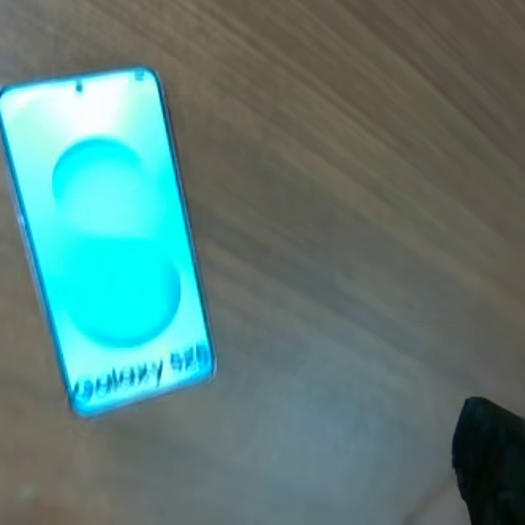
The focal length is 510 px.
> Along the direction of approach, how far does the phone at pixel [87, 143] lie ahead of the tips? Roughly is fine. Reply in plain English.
Looking down the gripper's axis, the fingertips are behind the phone by 142 millimetres.
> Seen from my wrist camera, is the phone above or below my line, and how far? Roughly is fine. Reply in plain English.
From the hand camera's perspective, the phone is offset from the gripper centerline by 14 millimetres up.
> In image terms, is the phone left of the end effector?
yes
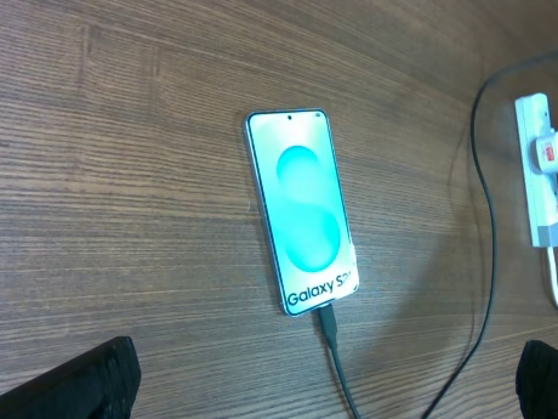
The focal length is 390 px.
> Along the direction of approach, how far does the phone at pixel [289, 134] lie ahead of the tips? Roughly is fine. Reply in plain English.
Looking down the gripper's axis, the fingertips are behind the phone by 211 millimetres.
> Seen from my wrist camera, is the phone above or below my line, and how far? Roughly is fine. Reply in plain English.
From the hand camera's perspective, the phone is offset from the gripper centerline by 3 millimetres up.
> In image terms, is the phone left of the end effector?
yes
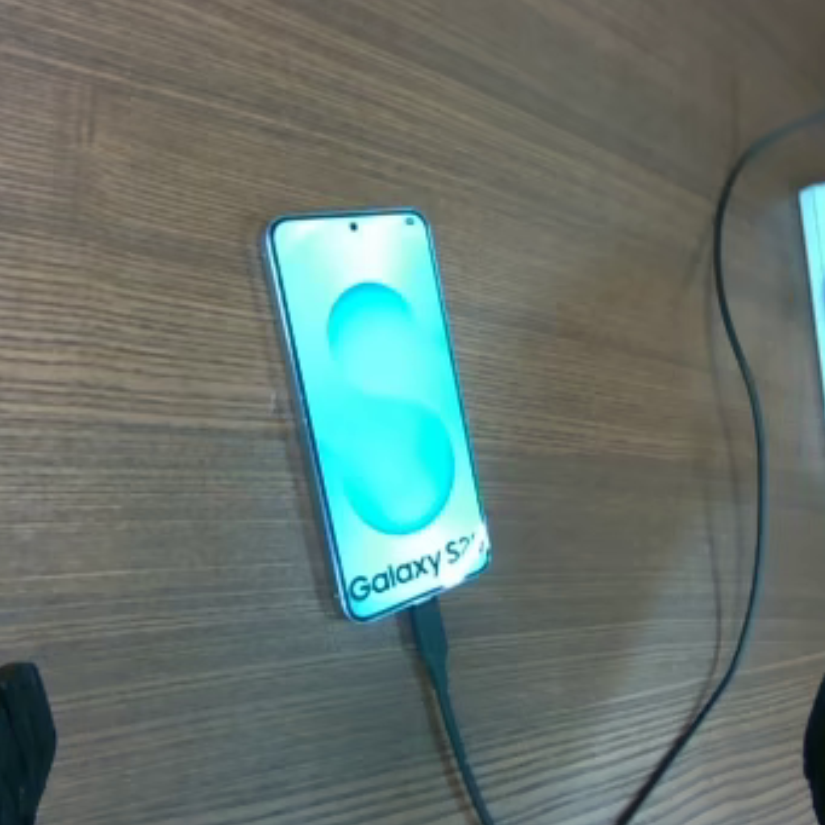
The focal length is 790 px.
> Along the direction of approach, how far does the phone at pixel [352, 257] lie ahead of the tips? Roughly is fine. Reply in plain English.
Looking down the gripper's axis, the fingertips are behind the phone by 211 millimetres.
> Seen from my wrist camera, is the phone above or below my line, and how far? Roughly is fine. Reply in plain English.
From the hand camera's perspective, the phone is offset from the gripper centerline by 4 millimetres up.
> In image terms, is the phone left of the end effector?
yes
